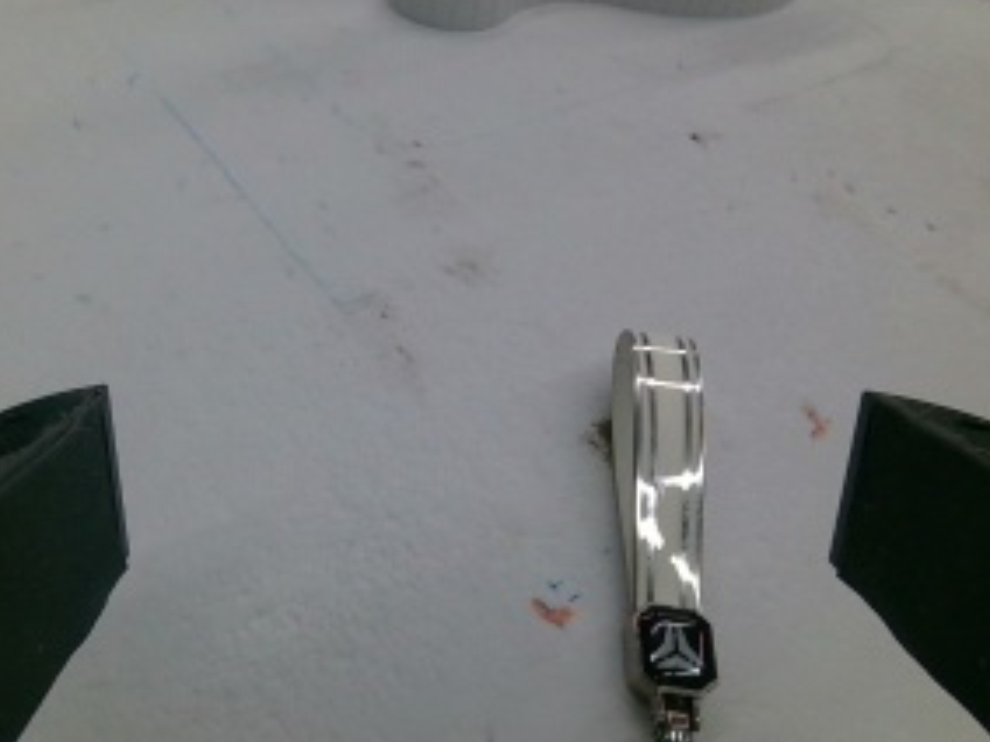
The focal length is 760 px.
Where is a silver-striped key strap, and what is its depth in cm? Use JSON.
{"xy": [659, 467], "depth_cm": 17.5}
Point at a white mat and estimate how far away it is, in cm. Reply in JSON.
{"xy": [187, 309], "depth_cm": 21.6}
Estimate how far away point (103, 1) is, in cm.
32.8
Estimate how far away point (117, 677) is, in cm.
15.2
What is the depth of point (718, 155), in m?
0.291
